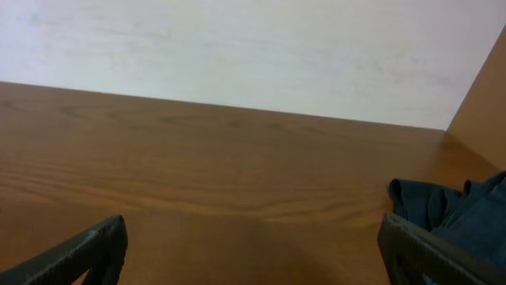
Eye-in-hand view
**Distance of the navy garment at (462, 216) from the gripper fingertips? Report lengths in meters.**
0.343

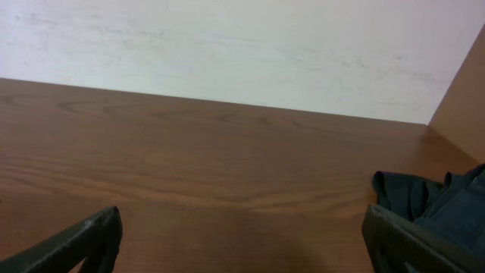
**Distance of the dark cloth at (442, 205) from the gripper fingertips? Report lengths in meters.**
0.347

